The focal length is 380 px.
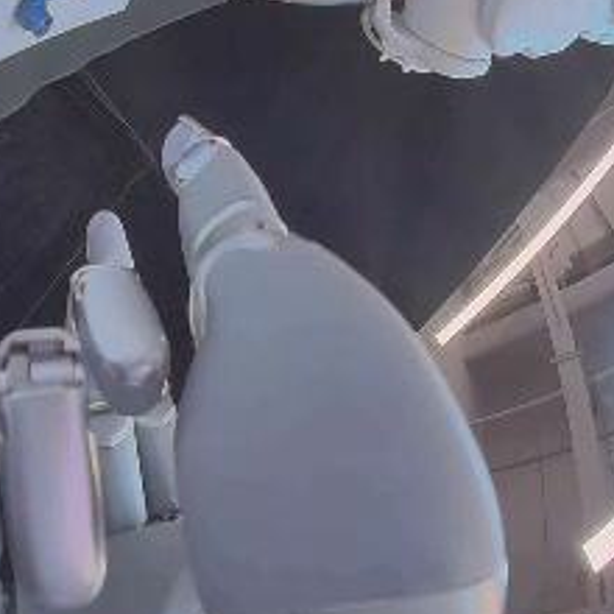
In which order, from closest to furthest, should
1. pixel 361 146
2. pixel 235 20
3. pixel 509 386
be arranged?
pixel 235 20 < pixel 361 146 < pixel 509 386

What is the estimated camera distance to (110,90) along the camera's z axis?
2.545ft

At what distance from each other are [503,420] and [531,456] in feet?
1.13

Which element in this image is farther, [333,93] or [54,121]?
[333,93]

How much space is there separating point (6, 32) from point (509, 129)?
1369mm

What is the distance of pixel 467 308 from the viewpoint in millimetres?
2630

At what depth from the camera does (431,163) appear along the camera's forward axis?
114.3cm

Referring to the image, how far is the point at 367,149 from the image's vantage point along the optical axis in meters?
1.08

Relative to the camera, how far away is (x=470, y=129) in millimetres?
1127

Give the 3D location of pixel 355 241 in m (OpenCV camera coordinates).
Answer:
(0.155, -0.163, 1.186)

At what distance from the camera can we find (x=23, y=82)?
0.23 meters

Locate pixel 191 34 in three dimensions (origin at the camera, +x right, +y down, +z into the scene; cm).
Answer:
(-26.9, -56.0, 82.7)

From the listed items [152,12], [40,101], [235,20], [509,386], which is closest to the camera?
[152,12]

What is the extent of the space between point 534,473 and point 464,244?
214.9cm

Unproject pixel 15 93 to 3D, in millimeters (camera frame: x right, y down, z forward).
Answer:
(-239, -150, 232)

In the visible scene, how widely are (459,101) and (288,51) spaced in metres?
0.55

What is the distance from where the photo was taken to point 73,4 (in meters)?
0.22

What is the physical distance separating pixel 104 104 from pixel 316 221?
2.138 feet

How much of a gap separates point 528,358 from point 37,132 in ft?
11.21

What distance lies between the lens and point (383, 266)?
1.25 m

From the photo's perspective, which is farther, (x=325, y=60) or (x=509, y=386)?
(x=509, y=386)

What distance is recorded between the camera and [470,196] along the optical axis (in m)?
1.22

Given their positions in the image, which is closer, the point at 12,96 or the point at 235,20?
the point at 12,96
